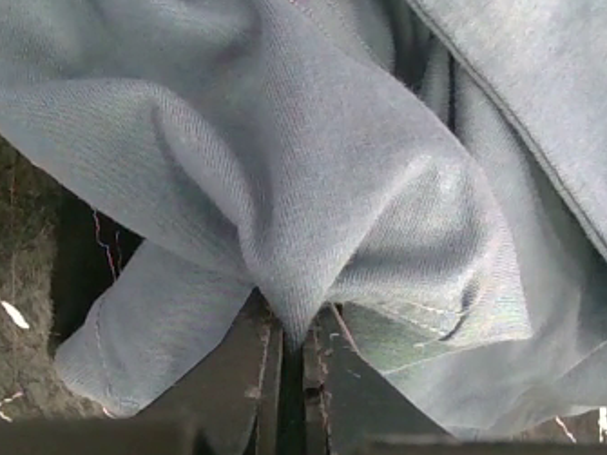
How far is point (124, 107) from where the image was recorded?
0.136m

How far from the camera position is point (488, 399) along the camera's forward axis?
21.5cm

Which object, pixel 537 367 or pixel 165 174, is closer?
pixel 165 174

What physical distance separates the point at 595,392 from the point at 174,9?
0.180 m

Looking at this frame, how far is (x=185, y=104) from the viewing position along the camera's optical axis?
0.140 meters

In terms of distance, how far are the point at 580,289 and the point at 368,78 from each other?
0.107 m

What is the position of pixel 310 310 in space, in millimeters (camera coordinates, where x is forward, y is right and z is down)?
(120, 1, 14)

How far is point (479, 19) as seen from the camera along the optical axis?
0.168 meters

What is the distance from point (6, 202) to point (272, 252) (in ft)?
0.310

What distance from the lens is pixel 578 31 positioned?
0.590 ft

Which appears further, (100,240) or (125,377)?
(100,240)

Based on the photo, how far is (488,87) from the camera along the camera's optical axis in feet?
0.562

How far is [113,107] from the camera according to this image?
13.6 cm

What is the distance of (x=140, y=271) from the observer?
6.04 inches

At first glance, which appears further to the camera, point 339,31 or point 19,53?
point 339,31

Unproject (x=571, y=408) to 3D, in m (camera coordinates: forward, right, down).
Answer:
(0.231, 0.088, 0.059)

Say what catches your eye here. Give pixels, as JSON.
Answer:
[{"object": "shirt", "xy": [357, 48]}]
